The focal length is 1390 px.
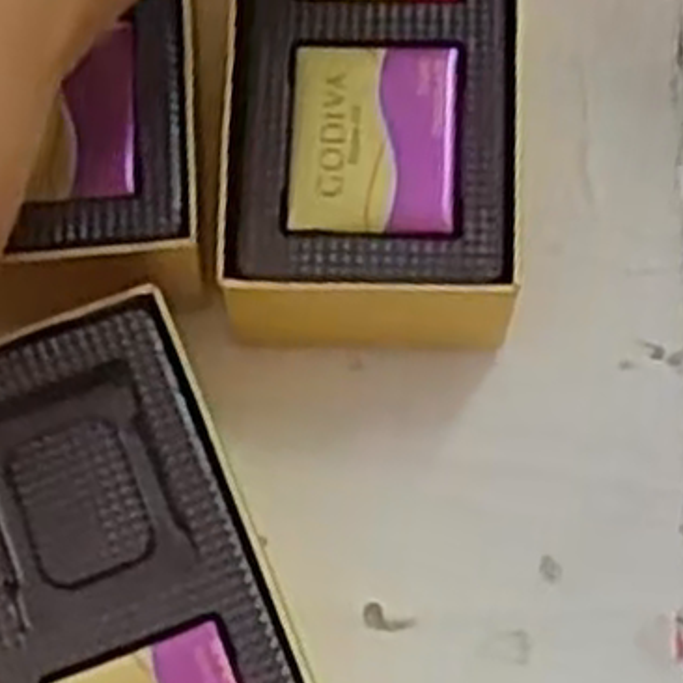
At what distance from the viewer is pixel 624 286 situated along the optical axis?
0.953 feet

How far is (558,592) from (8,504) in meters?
0.106

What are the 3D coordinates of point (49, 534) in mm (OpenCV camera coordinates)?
(-53, 35, 248)

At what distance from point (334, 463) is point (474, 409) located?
0.030m

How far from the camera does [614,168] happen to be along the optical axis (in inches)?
11.96

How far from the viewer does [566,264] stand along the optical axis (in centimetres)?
29.2

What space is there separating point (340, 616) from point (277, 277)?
0.217 feet

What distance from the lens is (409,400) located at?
28.3cm

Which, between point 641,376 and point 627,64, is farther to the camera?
point 627,64

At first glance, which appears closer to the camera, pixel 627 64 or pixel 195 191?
pixel 195 191

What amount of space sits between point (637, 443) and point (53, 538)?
0.116 m

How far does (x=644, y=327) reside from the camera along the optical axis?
11.32 inches

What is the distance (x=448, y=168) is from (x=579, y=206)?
43mm

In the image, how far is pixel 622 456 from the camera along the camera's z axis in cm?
27.9

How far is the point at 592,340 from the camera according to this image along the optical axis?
0.943ft

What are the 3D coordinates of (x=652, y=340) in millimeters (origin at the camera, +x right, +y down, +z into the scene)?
(62, 0, 287)

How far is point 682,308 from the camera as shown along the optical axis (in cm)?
28.8

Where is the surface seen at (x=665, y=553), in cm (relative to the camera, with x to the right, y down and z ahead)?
(6.2, 4.1, 27.1)

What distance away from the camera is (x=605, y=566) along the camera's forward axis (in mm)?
270

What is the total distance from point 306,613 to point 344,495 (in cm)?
2.5

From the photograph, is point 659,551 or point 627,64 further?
point 627,64
